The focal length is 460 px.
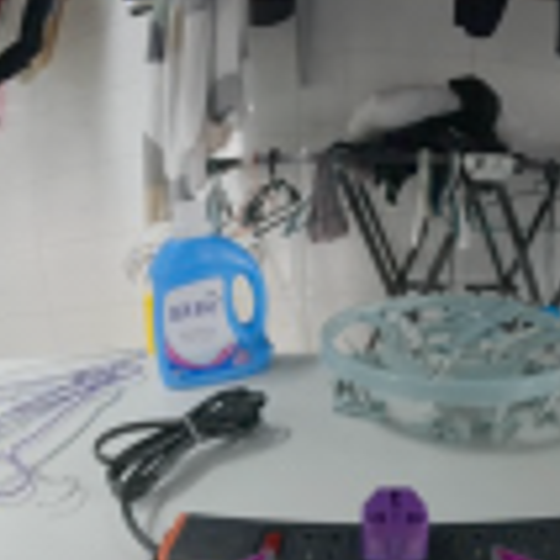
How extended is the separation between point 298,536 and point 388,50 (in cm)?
160.5

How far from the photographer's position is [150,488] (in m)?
0.375

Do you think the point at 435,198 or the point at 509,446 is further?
the point at 435,198

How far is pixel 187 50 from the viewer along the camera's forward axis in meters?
0.987

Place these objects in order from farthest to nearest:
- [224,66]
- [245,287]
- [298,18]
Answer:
[298,18]
[224,66]
[245,287]

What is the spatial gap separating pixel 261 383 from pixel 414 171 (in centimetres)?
85.7

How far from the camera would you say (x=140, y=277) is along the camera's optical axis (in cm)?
123.8

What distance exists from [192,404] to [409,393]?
0.278 metres

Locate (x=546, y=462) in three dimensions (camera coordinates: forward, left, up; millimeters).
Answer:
(352, -245, -163)

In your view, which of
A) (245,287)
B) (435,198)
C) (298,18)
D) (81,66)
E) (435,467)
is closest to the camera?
(435,467)

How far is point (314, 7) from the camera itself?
4.793 feet

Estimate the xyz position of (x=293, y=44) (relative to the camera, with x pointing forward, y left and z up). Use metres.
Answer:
(1.512, 0.002, 0.855)

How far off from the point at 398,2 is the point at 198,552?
171.6 centimetres

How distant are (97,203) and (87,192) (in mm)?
75

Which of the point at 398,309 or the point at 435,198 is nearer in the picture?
the point at 398,309

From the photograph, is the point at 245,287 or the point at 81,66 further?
the point at 81,66

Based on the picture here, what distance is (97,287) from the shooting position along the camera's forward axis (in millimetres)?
1919

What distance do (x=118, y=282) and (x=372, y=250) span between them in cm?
116.5

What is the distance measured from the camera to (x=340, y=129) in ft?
5.175

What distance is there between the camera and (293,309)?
6.046 ft

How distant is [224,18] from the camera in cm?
97.0

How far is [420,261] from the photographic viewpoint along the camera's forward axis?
5.053 feet

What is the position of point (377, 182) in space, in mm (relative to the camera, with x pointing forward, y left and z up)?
(1282, -264, 285)
